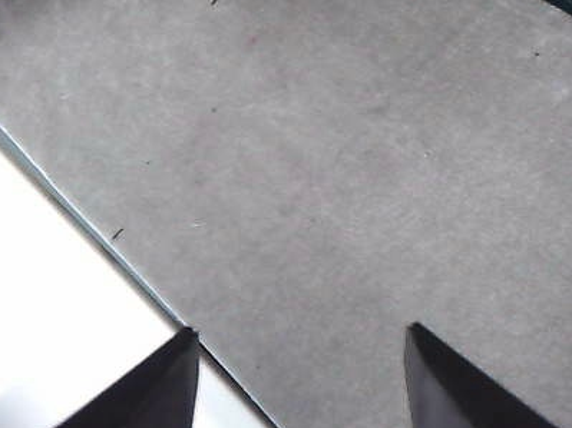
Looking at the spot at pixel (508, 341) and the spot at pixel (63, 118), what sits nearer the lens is the spot at pixel (508, 341).
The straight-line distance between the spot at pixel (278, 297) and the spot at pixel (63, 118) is 19 cm.
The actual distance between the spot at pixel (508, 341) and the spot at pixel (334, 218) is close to 10 cm.
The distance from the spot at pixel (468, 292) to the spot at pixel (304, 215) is 9 cm.
